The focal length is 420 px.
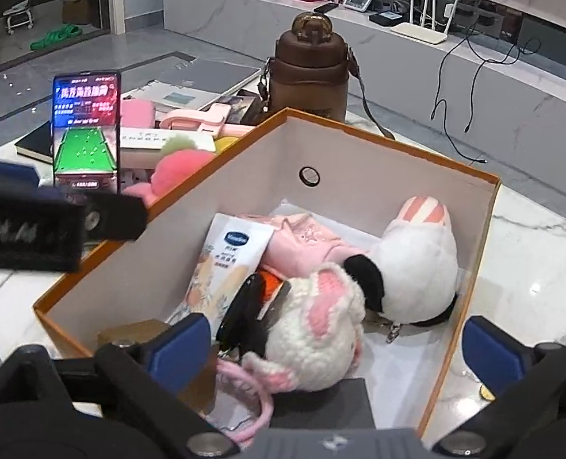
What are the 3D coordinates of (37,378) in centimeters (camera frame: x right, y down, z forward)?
(-5.1, 3.0, 7.4)

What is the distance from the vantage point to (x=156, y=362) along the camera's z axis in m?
0.097

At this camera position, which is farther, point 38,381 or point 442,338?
point 442,338

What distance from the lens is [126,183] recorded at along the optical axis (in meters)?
0.478

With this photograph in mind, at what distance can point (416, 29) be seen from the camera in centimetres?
142.9

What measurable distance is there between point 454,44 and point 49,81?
184.8 centimetres

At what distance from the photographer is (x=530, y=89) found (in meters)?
1.140

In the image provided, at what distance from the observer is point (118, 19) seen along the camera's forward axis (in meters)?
2.310

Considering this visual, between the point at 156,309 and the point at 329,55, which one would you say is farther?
the point at 329,55

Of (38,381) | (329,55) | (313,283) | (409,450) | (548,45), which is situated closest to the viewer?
(409,450)

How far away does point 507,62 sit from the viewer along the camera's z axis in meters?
1.262

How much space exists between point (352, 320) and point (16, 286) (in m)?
0.330

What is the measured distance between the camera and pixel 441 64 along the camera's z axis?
132.3cm

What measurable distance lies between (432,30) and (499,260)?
1.304 m

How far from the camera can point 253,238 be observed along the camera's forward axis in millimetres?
340

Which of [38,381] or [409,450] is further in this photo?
[38,381]

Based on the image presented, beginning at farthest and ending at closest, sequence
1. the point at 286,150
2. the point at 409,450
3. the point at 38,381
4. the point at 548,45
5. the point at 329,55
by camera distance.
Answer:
the point at 548,45
the point at 329,55
the point at 286,150
the point at 38,381
the point at 409,450

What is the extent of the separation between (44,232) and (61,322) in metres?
0.182

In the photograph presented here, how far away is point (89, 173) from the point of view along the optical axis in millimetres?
383

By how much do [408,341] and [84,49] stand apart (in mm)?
2517

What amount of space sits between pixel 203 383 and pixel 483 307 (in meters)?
0.263

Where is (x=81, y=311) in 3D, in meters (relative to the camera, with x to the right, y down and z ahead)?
(-0.130, 0.053, 0.253)

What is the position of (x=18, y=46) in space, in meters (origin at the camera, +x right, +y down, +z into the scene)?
(-1.813, -1.178, 2.294)
